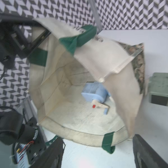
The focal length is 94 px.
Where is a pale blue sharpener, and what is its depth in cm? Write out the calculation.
Position in the image: (94, 91)
Edge pixels: (85, 83), (109, 108)
Size in pixels = sqrt((109 - 85)^2 + (108 - 83)^2) = 35 px
True size ≈ 10.8 cm
Depth = focal length * true size / size in pixels = 94 * 10.8 / 35 = 29.0 cm
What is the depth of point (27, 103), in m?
0.516
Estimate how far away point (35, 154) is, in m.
0.317
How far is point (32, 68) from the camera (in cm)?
22.1
